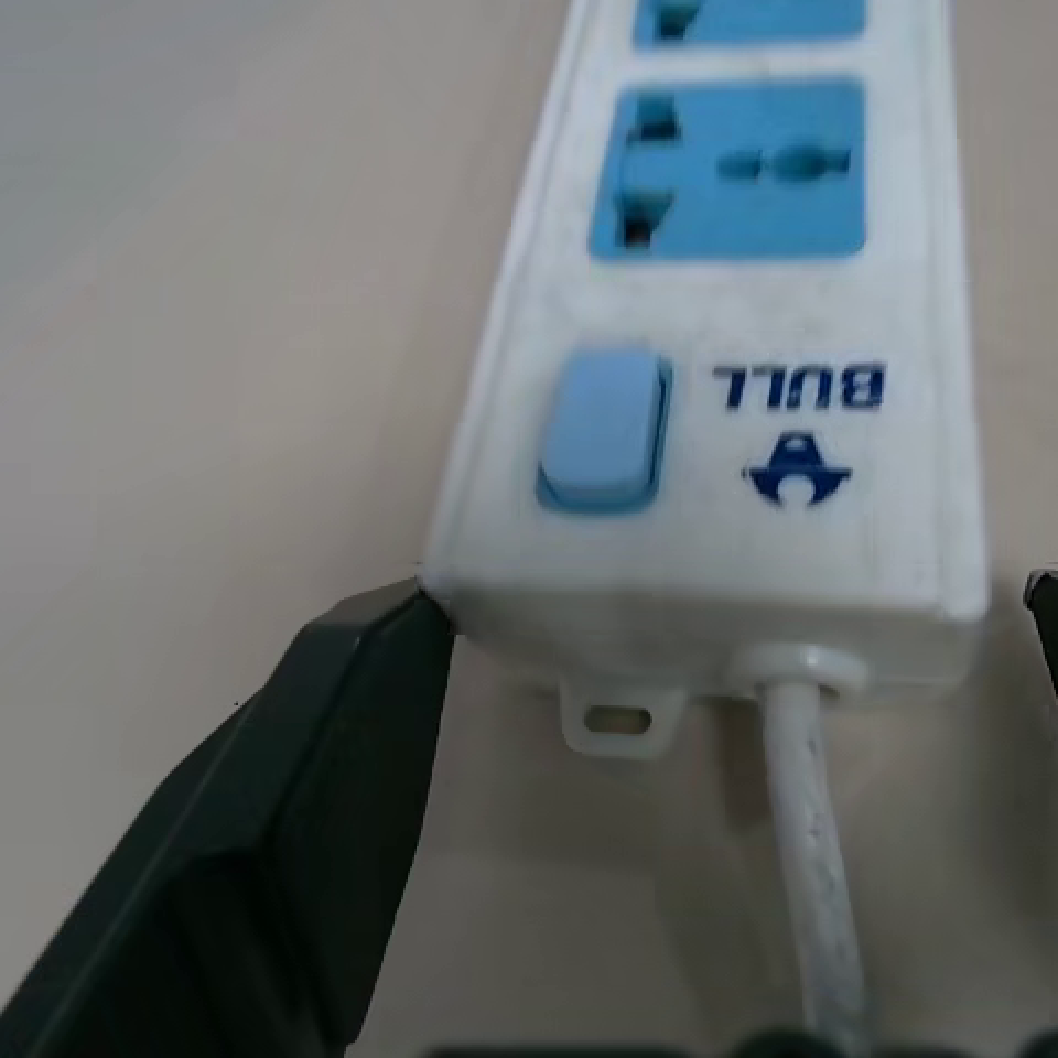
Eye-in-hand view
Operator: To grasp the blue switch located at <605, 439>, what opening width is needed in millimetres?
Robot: roughly 12 mm
